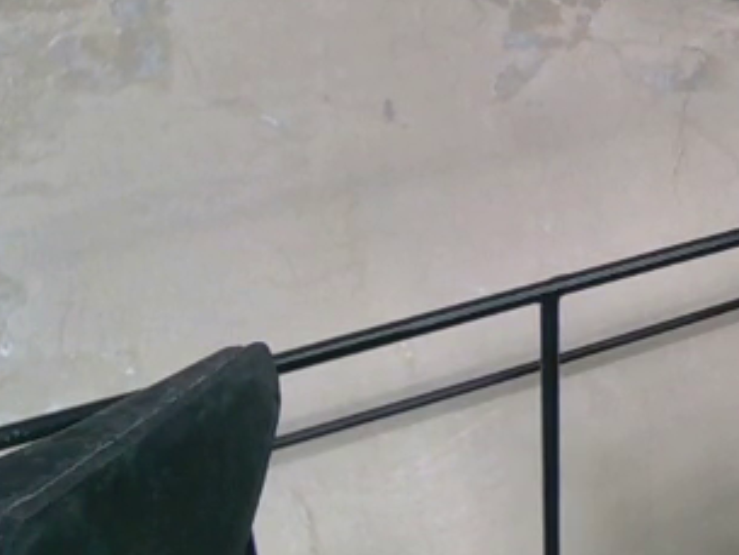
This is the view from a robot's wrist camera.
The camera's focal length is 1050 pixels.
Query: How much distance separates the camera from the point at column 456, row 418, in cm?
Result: 46.8 centimeters
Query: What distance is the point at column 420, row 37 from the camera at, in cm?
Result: 50.8 centimeters
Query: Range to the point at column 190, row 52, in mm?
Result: 491 millimeters
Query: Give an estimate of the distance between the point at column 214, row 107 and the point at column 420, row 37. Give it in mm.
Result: 102 millimeters
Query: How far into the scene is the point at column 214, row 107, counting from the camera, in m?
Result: 0.486 meters
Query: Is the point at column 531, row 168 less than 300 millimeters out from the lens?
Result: No
